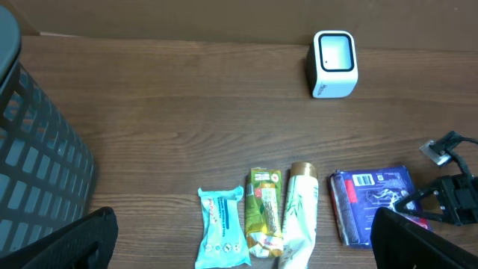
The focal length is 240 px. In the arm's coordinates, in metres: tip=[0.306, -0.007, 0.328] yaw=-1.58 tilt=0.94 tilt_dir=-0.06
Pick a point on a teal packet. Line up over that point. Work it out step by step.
Teal packet: at (222, 253)
Spot straight below the gripper: (222, 250)
Error right in the image ~ 0.000 m
Error up in the image ~ -0.004 m
Image right, in the arm's axes = (cos(yaw), sin(yaw)) = (cos(-1.58), sin(-1.58)) = (-0.009, -1.000)
Image up, in the arm's axes = (-sin(yaw), cos(yaw)) = (1.000, -0.009)
Move = error right * image right + error up * image up = 0.000 * (-0.009, -1.000) + (-0.004) * (1.000, -0.009) = (-0.004, 0.000) m
Target = tip + move = (0.306, -0.007) + (-0.004, 0.000) = (0.302, -0.007) m
Distance to move = sqrt((-0.004)**2 + 0.000**2) = 0.004 m
Lined up to begin with (within 0.02 m)? 0.004 < 0.02, so yes
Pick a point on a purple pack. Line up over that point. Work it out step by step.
Purple pack: at (366, 190)
Spot straight below the gripper: (222, 250)
Error right in the image ~ 0.228 m
Error up in the image ~ 0.091 m
Image right, in the arm's axes = (cos(yaw), sin(yaw)) = (cos(-1.58), sin(-1.58)) = (-0.009, -1.000)
Image up, in the arm's axes = (-sin(yaw), cos(yaw)) = (1.000, -0.009)
Move = error right * image right + error up * image up = 0.228 * (-0.009, -1.000) + 0.091 * (1.000, -0.009) = (0.089, -0.229) m
Target = tip + move = (0.306, -0.007) + (0.089, -0.229) = (0.395, -0.236) m
Distance to move = sqrt(0.089**2 + (-0.229)**2) = 0.246 m
Lined up to begin with (within 0.02 m)? 0.246 >= 0.02, so no
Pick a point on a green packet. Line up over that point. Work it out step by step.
Green packet: at (264, 180)
Spot straight below the gripper: (222, 250)
Error right in the image ~ 0.063 m
Error up in the image ~ 0.105 m
Image right, in the arm's axes = (cos(yaw), sin(yaw)) = (cos(-1.58), sin(-1.58)) = (-0.009, -1.000)
Image up, in the arm's axes = (-sin(yaw), cos(yaw)) = (1.000, -0.009)
Move = error right * image right + error up * image up = 0.063 * (-0.009, -1.000) + 0.105 * (1.000, -0.009) = (0.104, -0.064) m
Target = tip + move = (0.306, -0.007) + (0.104, -0.064) = (0.410, -0.071) m
Distance to move = sqrt(0.104**2 + (-0.064)**2) = 0.122 m
Lined up to begin with (within 0.02 m)? 0.122 >= 0.02, so no
